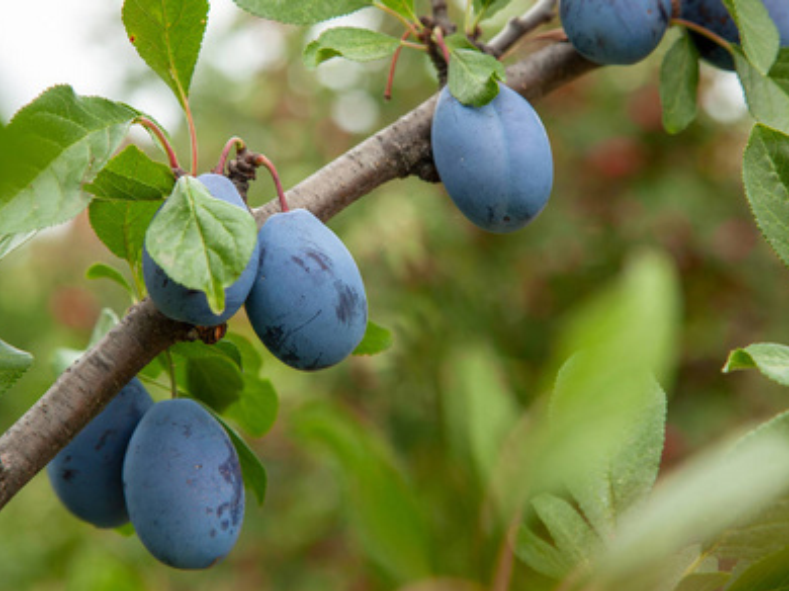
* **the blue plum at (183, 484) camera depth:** 13.4 in
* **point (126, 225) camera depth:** 13.7 in
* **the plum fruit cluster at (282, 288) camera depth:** 12.4 in
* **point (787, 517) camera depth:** 8.9 in
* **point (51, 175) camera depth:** 11.4 in
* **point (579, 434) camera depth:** 6.4 in
